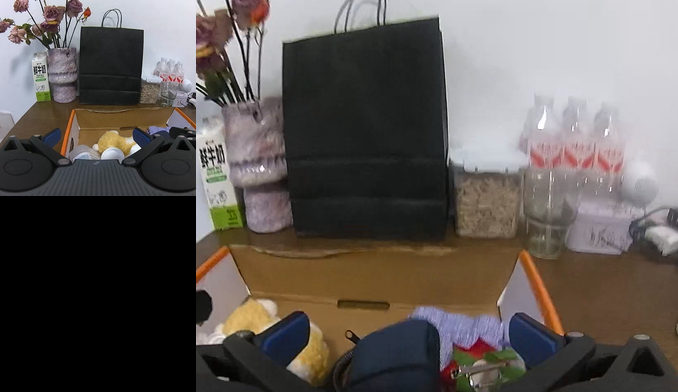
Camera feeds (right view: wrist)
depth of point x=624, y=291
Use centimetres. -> The camera sees point x=624, y=291 at a depth of 33.0 centimetres.
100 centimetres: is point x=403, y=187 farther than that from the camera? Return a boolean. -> false
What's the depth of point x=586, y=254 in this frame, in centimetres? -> The estimated depth of point x=586, y=254 from the camera is 42.3 centimetres.
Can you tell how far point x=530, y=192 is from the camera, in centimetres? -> The distance from the camera to point x=530, y=192 is 43.7 centimetres.
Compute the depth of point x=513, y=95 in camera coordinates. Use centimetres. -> The camera is separated from point x=513, y=95 by 50.2 centimetres.
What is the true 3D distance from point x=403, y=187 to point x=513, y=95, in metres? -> The estimated distance from point x=513, y=95 to point x=403, y=187 is 0.251 metres.
